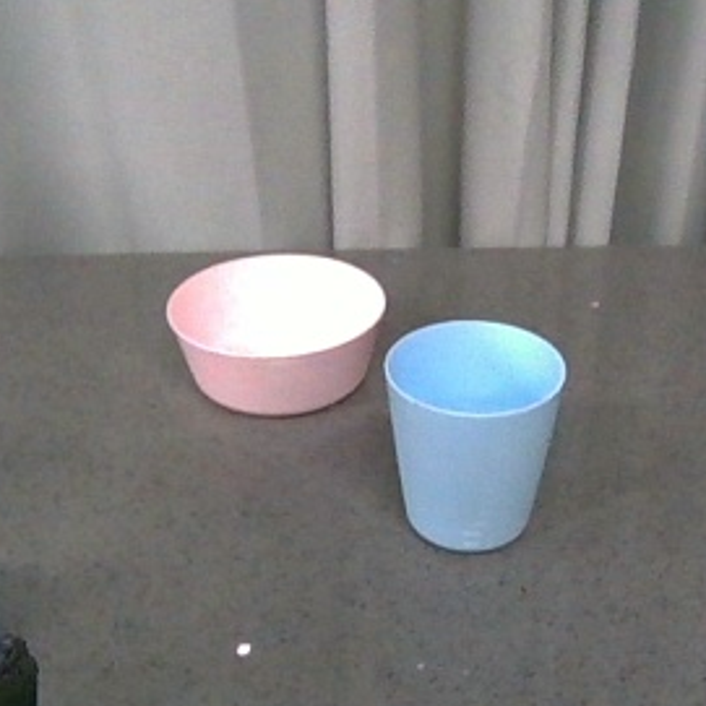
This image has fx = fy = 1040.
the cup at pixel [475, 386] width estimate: 6.6 cm.
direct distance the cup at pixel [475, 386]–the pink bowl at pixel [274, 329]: 18.6 cm.
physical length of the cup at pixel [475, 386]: 10.5 cm.
